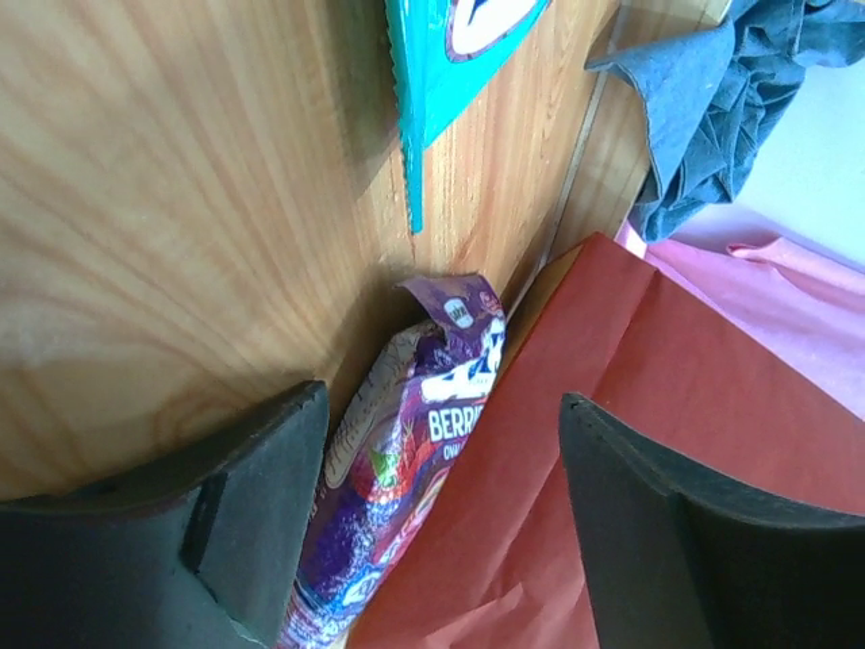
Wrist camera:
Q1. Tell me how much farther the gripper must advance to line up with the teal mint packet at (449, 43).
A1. roughly 0.026 metres

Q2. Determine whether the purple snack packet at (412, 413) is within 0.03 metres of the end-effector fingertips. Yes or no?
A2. yes

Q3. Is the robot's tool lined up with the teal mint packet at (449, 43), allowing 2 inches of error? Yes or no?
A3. no

